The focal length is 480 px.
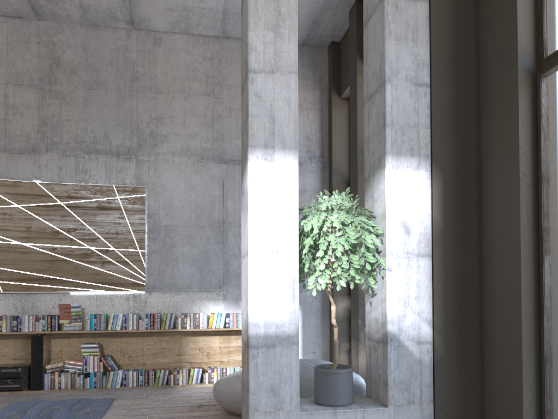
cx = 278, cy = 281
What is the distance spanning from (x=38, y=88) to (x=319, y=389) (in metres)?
5.80

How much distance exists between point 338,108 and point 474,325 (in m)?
4.47

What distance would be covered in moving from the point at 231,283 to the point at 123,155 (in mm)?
2393

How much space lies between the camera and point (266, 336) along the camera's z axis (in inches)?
147

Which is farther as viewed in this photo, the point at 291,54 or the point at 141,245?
the point at 141,245

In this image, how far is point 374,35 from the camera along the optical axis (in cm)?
419

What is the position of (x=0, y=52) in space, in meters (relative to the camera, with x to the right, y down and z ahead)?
(-3.84, -3.16, 6.58)

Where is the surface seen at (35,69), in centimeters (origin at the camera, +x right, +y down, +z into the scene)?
(-340, -295, 666)

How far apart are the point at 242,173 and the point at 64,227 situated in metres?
3.64

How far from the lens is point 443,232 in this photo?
403 cm

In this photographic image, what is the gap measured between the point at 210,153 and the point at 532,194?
470cm

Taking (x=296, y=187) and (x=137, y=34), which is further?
(x=137, y=34)

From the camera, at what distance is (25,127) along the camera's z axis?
21.7 feet

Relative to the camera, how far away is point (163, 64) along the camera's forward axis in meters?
6.99

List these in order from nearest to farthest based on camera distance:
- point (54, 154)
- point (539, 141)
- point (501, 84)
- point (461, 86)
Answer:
point (539, 141)
point (501, 84)
point (461, 86)
point (54, 154)

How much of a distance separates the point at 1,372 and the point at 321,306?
14.7ft

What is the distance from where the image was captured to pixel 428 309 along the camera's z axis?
399cm

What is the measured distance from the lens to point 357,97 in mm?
6206

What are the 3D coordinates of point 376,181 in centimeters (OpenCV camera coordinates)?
(85, -87, 415)

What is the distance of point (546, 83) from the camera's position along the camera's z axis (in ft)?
11.8

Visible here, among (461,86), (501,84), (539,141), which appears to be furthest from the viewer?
(461,86)

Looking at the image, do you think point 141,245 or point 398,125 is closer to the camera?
point 398,125

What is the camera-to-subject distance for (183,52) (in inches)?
277
